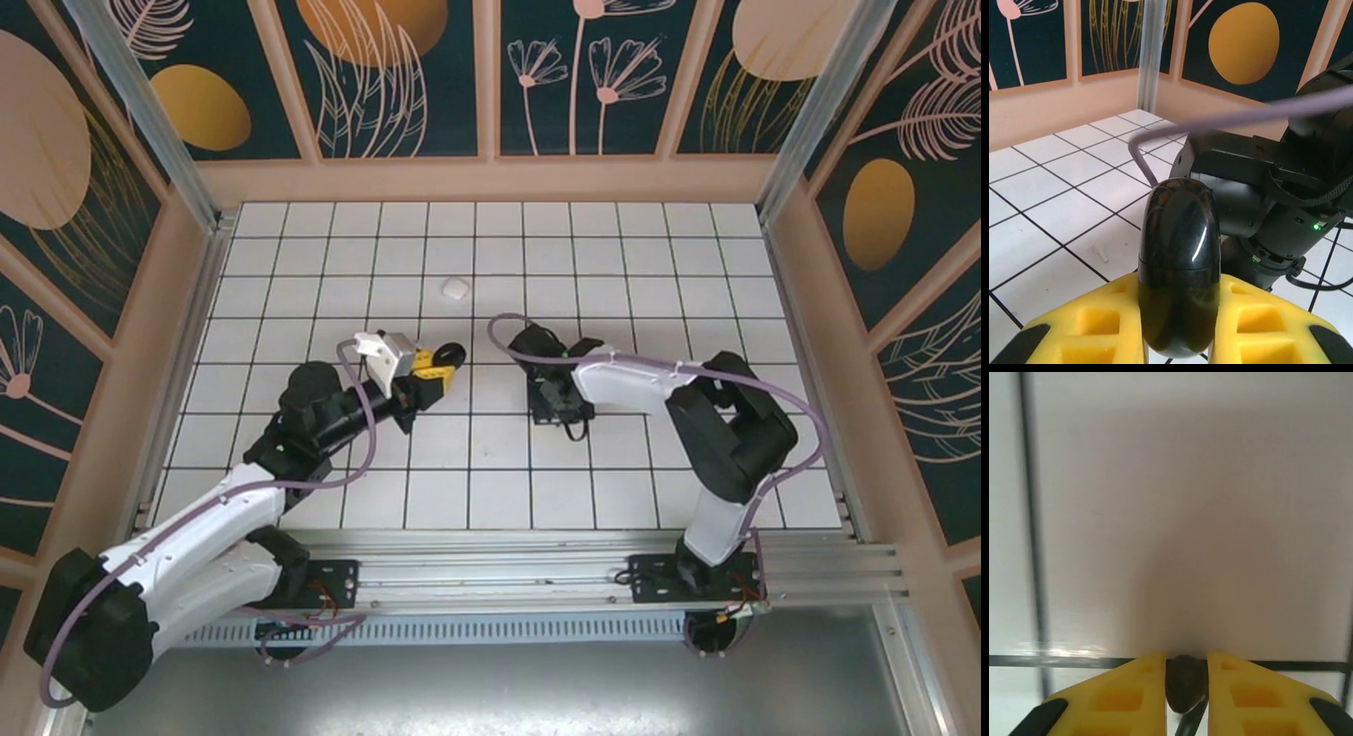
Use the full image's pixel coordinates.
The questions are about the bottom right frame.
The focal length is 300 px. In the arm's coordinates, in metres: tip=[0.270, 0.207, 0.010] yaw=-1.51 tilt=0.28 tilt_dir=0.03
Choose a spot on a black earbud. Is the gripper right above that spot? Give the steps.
Black earbud: pixel (1182, 679)
Spot straight below the gripper: (1187, 667)
Error right in the picture ≈ -0.002 m
Error up in the picture ≈ 0.001 m
Picture right, in the arm's axes = (cos(yaw), sin(yaw)) = (cos(-1.51), sin(-1.51)) = (0.061, -0.998)
Picture up, in the arm's axes = (-sin(yaw), cos(yaw)) = (0.998, 0.061)
Move = error right · picture right + error up · picture up = -0.002 · (0.061, -0.998) + 0.001 · (0.998, 0.061) = (0.001, 0.002) m
New position = tip + move = (0.270, 0.207) + (0.001, 0.002) = (0.271, 0.209) m
Length of the move = √(0.001² + 0.002²) = 0.002 m
Lined up (within 0.02 m)? 0.002 < 0.02, so yes
